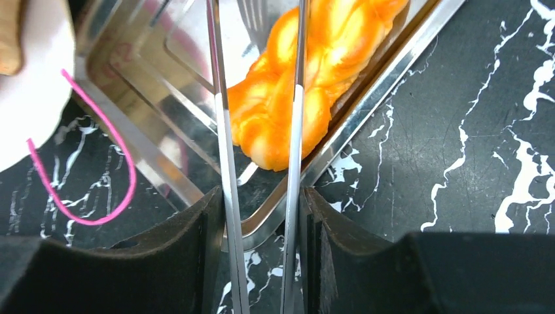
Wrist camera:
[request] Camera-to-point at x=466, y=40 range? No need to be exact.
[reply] Roughly 17 centimeters
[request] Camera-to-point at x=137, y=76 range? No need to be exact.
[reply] Roughly 24 centimeters
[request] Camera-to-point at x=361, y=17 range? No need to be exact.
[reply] Roughly 16 centimeters
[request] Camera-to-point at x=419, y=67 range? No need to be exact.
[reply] Roughly 18 centimeters
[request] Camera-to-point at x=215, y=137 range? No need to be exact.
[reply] Roughly 22 centimeters
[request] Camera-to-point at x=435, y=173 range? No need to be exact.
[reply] Roughly 17 centimeters
